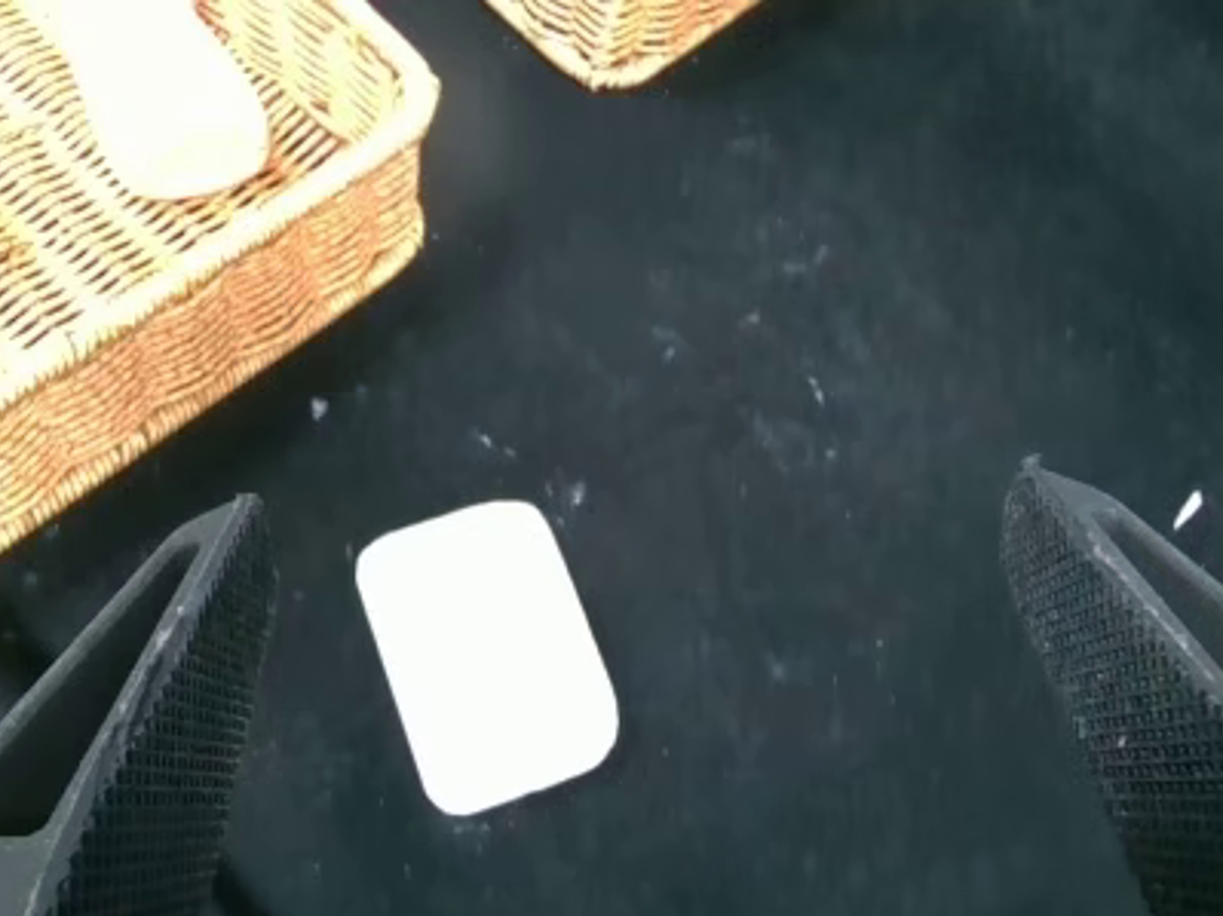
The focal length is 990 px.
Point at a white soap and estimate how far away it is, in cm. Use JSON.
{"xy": [504, 700], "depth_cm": 28.2}
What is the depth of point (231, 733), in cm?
10.9
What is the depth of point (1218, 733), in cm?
8.2
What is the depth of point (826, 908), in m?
0.294
